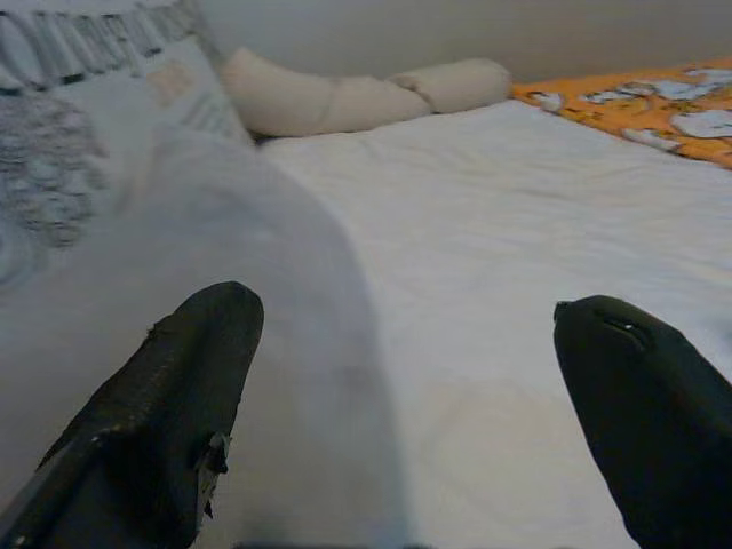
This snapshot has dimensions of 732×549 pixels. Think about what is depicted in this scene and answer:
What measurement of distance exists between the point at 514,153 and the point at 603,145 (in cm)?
15.7

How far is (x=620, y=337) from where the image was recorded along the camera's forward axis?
0.254 ft

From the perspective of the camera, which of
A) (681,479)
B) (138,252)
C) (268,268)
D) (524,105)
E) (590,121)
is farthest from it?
(524,105)

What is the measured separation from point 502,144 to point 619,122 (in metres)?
0.241

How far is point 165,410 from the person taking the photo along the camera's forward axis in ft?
0.201

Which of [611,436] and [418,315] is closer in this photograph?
[611,436]

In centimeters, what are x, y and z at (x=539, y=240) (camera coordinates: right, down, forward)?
(20.8, -4.3, 57.7)

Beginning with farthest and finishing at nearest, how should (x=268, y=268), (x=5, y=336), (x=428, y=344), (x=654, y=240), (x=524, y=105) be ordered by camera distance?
1. (x=524, y=105)
2. (x=654, y=240)
3. (x=428, y=344)
4. (x=268, y=268)
5. (x=5, y=336)

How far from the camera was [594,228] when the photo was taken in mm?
592

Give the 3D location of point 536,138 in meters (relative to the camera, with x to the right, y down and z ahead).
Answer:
(0.321, -0.263, 0.899)

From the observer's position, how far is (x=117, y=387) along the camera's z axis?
0.207 feet

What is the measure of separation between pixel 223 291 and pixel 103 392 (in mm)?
34

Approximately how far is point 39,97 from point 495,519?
1.422 feet

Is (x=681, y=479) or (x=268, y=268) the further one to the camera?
(x=268, y=268)

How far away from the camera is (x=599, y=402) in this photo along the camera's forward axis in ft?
0.275

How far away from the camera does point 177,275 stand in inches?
8.46

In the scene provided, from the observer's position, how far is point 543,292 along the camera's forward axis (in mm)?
485

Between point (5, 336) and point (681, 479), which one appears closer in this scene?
point (681, 479)

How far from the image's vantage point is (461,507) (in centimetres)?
29.3

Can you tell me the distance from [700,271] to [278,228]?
452 mm

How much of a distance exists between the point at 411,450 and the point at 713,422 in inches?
11.39

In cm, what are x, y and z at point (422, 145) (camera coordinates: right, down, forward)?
(10.3, -25.8, 92.9)

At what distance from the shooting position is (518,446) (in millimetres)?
327
